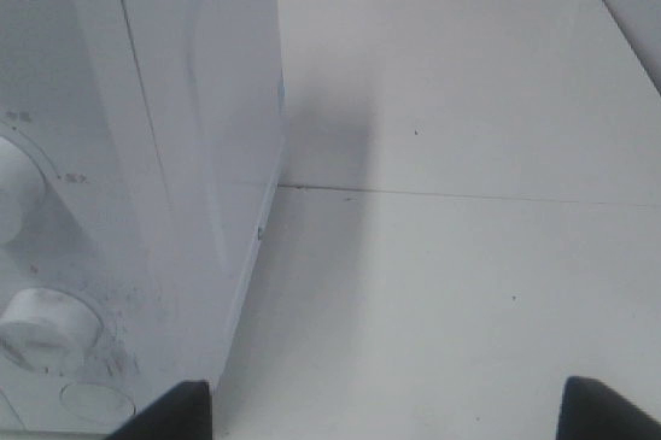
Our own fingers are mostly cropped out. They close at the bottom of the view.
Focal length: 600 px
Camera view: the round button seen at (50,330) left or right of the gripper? Left, judging by the image.
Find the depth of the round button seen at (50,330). Depth: 240 mm.
